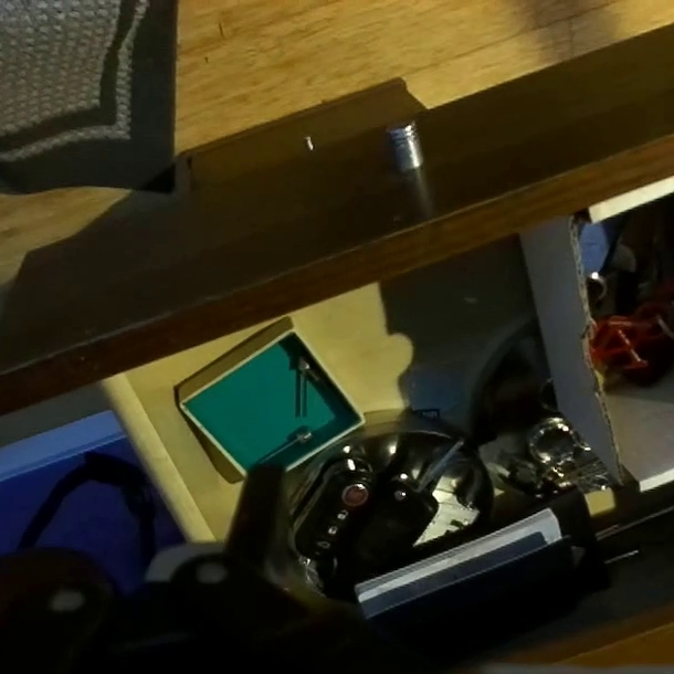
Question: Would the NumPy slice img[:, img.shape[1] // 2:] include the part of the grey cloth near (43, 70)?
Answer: no

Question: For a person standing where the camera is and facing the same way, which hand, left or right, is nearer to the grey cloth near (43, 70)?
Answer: left

